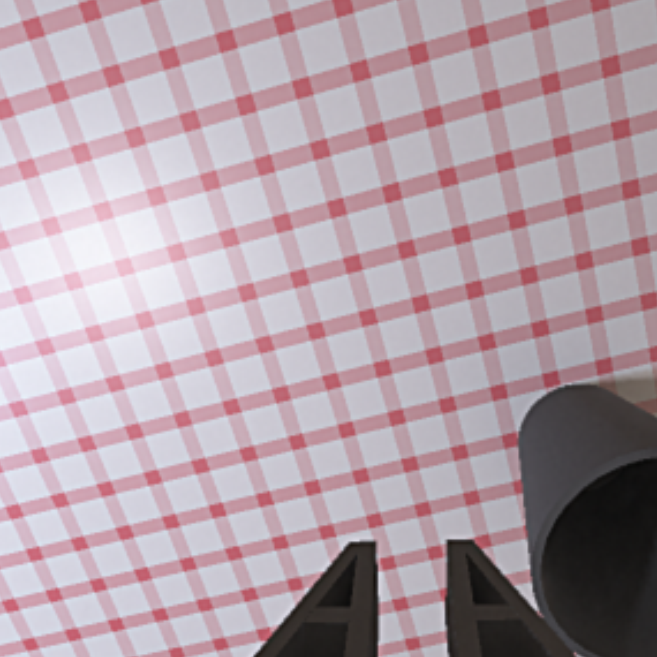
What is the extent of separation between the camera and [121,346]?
0.30 m

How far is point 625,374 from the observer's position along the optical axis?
27.1cm

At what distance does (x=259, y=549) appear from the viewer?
1.028 feet

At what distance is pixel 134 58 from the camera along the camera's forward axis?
0.911 ft

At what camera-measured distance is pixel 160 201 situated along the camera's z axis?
11.31 inches

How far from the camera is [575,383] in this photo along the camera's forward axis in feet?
0.90

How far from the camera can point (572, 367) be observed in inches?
10.78

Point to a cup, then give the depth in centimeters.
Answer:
[644,535], 23.6 centimeters
